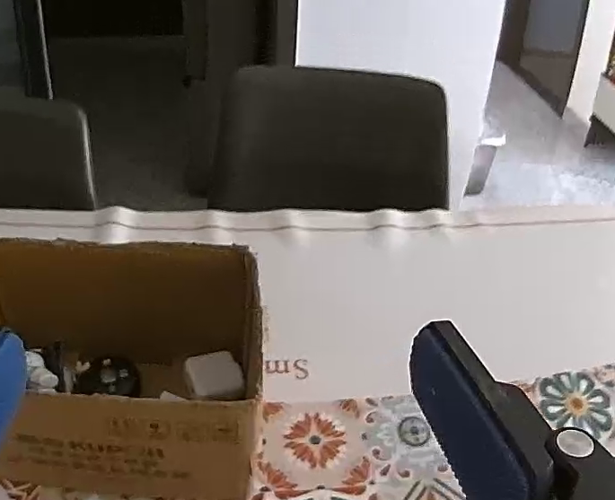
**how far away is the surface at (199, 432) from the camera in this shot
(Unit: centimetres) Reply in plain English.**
The estimated depth of the surface at (199, 432) from the camera is 32.7 cm.

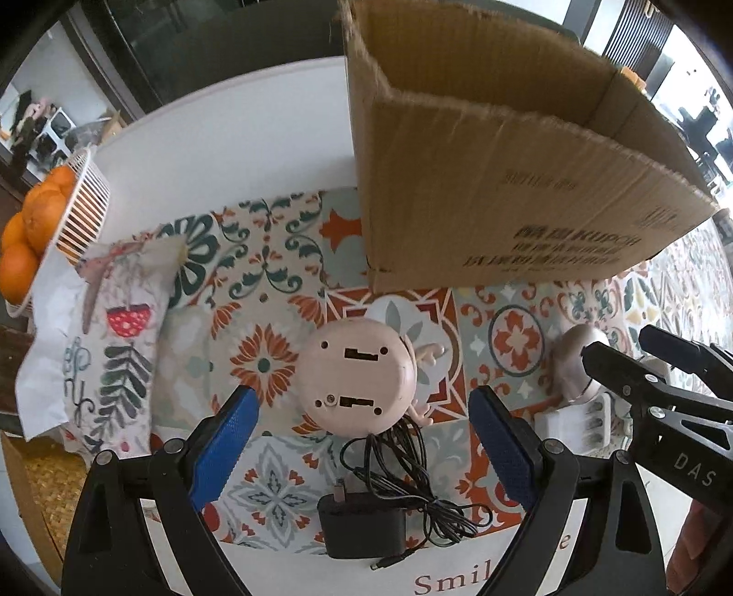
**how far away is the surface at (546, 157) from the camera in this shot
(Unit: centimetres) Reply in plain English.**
The estimated depth of the surface at (546, 157) from the camera is 6.3 cm.

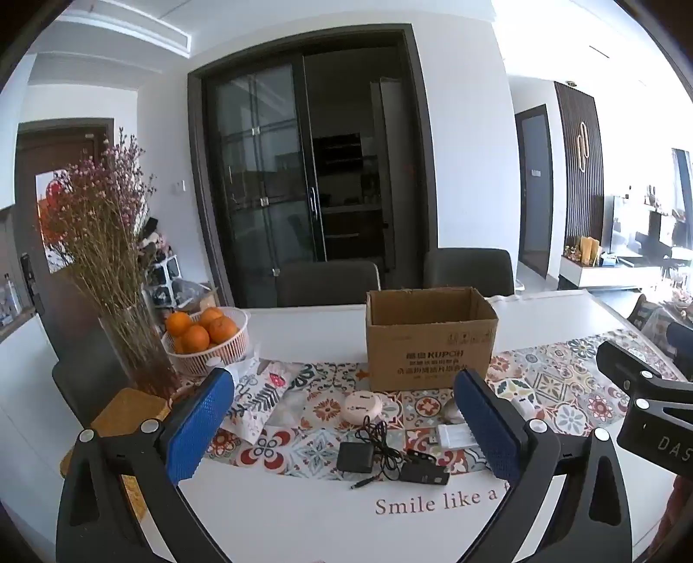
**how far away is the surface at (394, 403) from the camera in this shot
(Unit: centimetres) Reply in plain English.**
The estimated depth of the surface at (394, 403) from the camera is 45.8 cm.

